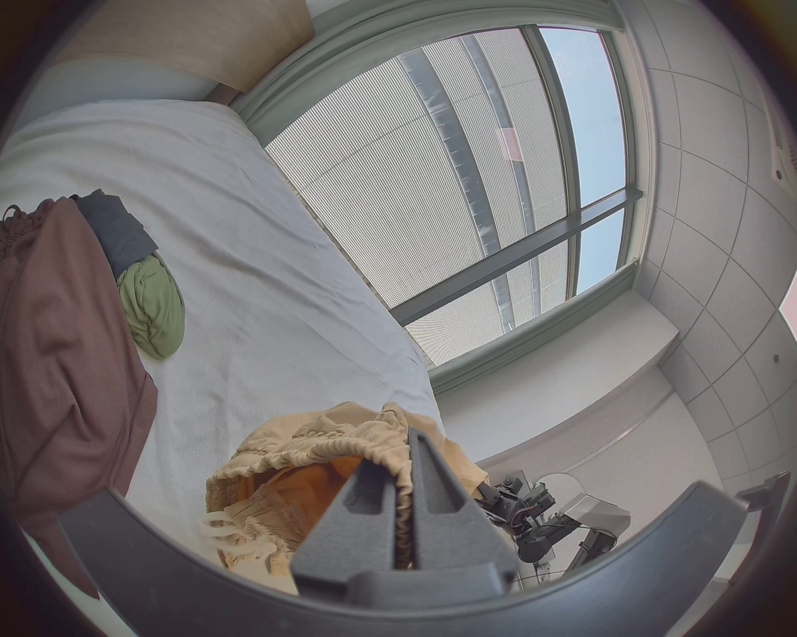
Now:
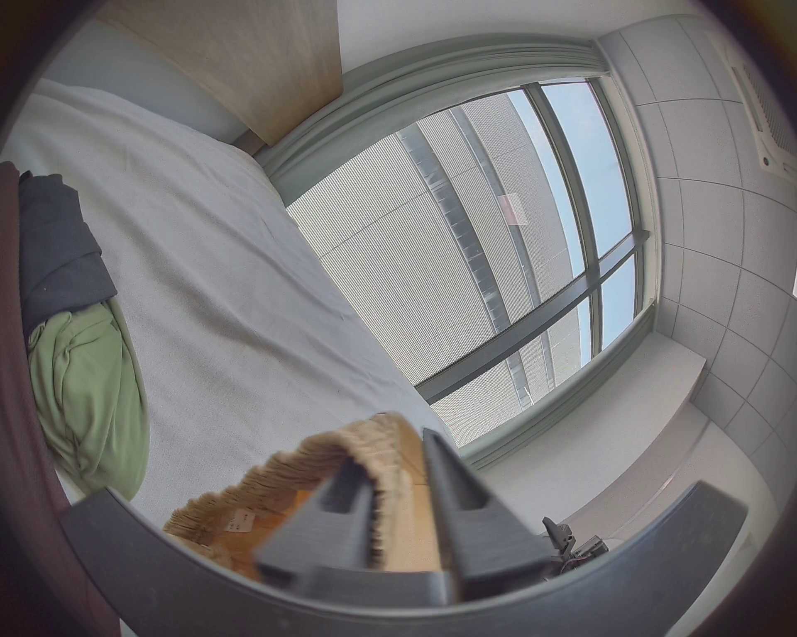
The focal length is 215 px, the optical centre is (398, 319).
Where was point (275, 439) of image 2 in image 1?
[256, 326]
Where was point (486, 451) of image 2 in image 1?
[454, 374]
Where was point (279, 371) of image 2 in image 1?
[259, 286]
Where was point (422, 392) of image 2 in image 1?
[397, 314]
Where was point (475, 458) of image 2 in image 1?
[443, 379]
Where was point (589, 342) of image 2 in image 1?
[565, 283]
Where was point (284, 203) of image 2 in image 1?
[262, 144]
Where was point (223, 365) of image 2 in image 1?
[222, 282]
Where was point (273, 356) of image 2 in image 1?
[254, 276]
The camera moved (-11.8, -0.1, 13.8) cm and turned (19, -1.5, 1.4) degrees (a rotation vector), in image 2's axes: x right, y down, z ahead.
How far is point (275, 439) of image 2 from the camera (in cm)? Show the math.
In image 1: (256, 326)
Lens distortion: too large to triangulate
Depth by eye ~ 21.8 cm
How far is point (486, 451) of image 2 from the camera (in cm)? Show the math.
In image 1: (454, 374)
Lens distortion: too large to triangulate
Depth by eye ~ 155.9 cm
